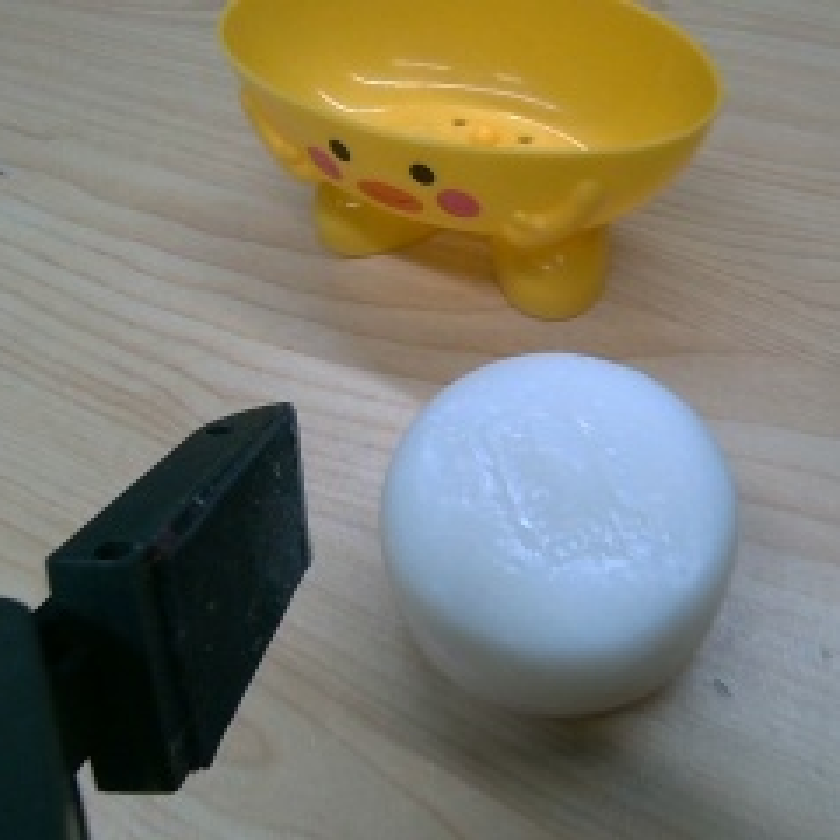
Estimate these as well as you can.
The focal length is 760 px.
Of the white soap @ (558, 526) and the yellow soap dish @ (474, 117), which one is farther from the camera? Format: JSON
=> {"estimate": "yellow soap dish"}
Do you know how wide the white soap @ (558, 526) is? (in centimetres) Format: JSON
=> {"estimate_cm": 6.0}
